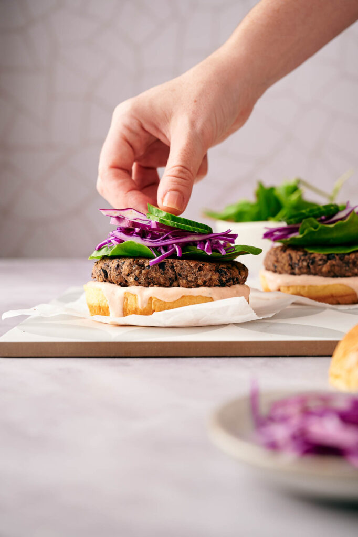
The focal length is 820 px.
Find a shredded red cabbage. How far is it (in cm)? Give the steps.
Location: (161, 236)
Edge pixels: (101, 212), (234, 248)
Size in pixels = sqrt((234 - 101)^2 + (248 - 212)^2) = 138 px
Physical size ≈ 8.8 cm
Depth = focal length * physical size / size in pixels = 820 * 8.8 / 138 = 52.3 cm
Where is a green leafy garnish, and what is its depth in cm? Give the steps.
Location: (187, 251)
Edge pixels: (93, 251), (260, 251)
Size in pixels = 260 - 93 = 167 px
Physical size ≈ 10.5 cm
Depth = focal length * physical size / size in pixels = 820 * 10.5 / 167 = 51.6 cm
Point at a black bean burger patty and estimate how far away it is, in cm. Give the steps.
Location: (168, 272)
Edge pixels: (92, 271), (246, 274)
Size in pixels = sqrt((246 - 92)^2 + (274 - 271)^2) = 154 px
Physical size ≈ 9.6 cm
Depth = focal length * physical size / size in pixels = 820 * 9.6 / 154 = 51.1 cm
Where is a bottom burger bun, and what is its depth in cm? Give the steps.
Location: (151, 297)
Edge pixels: (87, 300), (248, 292)
Size in pixels = sqrt((248 - 87)^2 + (300 - 292)^2) = 161 px
Physical size ≈ 9.9 cm
Depth = focal length * physical size / size in pixels = 820 * 9.9 / 161 = 50.4 cm
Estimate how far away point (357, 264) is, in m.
0.583
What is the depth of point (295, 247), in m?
0.606
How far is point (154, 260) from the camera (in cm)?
50.2
